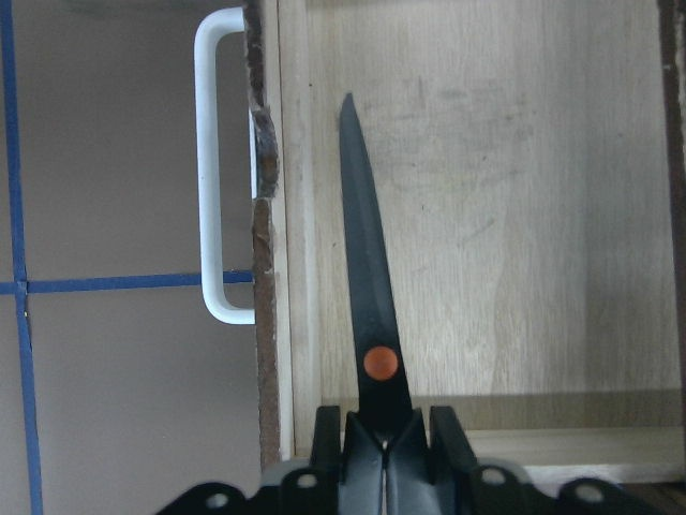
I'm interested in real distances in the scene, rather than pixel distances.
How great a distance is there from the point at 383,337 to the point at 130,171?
0.325 m

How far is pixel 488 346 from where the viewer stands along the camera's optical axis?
0.946 ft

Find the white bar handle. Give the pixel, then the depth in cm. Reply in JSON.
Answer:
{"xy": [215, 215], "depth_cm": 26.4}

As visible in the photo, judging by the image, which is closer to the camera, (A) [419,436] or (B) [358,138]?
(A) [419,436]

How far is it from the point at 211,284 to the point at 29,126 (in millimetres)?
259

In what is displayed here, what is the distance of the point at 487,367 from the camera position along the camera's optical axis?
0.947 ft

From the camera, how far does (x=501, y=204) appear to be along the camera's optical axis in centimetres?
28.7

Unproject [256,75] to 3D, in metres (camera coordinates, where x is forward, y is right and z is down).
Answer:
(0.227, -0.042, -0.083)

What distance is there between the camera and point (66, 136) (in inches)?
15.68

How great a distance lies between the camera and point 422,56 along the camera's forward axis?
290 mm

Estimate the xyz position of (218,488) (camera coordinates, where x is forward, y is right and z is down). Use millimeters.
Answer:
(106, -28, 50)

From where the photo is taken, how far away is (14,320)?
39.7 centimetres

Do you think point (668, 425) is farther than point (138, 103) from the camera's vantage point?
No

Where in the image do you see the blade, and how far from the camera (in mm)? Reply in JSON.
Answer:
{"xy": [363, 269], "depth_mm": 156}

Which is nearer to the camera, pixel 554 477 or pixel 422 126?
pixel 554 477

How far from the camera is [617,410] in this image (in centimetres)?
28.6

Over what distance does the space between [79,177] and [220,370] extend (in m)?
0.192

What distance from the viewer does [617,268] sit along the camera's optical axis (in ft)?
0.932

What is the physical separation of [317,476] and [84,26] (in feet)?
1.389
